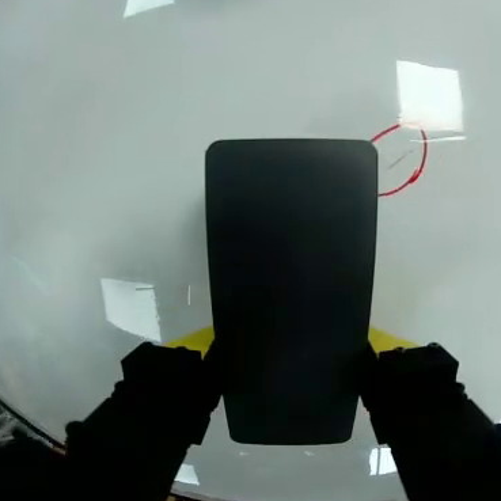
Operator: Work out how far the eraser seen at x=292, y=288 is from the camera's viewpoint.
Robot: 83 millimeters.
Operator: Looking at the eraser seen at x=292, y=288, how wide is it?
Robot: 49 millimeters.
